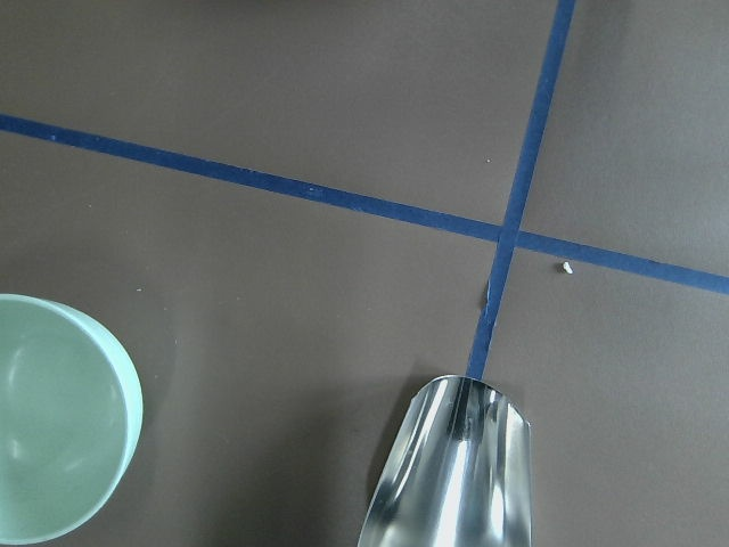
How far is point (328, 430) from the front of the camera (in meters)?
0.327

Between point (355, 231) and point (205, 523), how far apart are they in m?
0.208

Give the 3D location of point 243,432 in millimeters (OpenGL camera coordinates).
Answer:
(-77, -101, -330)

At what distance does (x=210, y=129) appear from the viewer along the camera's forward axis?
1.058ft

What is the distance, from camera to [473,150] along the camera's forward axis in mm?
316

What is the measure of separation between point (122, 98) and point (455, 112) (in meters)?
0.204

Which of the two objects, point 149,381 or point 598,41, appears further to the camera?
point 149,381

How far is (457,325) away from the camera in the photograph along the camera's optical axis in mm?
321

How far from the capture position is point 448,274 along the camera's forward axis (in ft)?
1.048

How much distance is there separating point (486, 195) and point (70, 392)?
11.15 inches

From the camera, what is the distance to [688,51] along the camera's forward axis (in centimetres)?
30.8

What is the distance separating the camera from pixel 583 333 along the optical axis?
31.7 centimetres

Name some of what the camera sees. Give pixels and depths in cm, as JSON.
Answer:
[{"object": "metal scoop", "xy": [456, 472], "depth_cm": 29.9}, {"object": "pale mint-green bowl", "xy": [46, 427], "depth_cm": 32.6}]

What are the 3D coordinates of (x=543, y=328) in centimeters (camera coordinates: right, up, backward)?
(10.7, -3.4, -31.8)

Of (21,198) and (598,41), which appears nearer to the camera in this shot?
(598,41)

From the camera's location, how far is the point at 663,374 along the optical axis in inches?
12.46

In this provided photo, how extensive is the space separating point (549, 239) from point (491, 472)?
14.0cm
